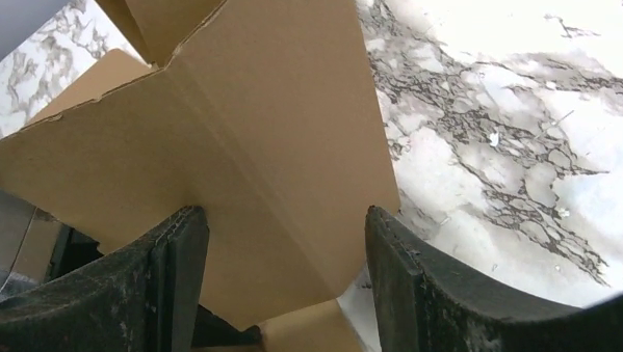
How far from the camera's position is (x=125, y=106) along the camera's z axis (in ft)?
0.35

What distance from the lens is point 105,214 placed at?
136mm

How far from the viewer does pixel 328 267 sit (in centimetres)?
20.0

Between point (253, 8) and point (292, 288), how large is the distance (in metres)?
0.13

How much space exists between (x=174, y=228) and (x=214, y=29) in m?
0.05

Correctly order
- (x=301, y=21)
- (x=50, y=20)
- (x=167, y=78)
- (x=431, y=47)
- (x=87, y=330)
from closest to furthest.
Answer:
(x=87, y=330)
(x=167, y=78)
(x=301, y=21)
(x=431, y=47)
(x=50, y=20)

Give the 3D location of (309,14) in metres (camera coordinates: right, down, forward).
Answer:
(-0.001, -0.048, 0.133)

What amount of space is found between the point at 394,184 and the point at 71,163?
15.8 cm

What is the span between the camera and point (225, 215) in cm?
14.9

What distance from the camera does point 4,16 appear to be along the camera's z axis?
525mm

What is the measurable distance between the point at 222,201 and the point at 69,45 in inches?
16.84

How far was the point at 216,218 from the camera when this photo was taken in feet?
0.49

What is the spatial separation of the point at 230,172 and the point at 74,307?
2.75 inches

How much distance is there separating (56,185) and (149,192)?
0.03 meters

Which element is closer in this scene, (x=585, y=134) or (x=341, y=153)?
(x=341, y=153)

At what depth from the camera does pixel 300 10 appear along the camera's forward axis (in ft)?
0.42

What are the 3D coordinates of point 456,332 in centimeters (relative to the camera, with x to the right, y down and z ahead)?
(1.9, 2.1, 6.2)

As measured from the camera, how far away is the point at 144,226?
144 mm

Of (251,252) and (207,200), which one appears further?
(251,252)

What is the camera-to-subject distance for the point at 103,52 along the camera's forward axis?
442 mm

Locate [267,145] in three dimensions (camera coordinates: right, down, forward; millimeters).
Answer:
(-13, -9, 138)

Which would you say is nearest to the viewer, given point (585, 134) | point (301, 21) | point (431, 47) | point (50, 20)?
point (301, 21)

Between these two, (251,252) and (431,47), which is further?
(431,47)
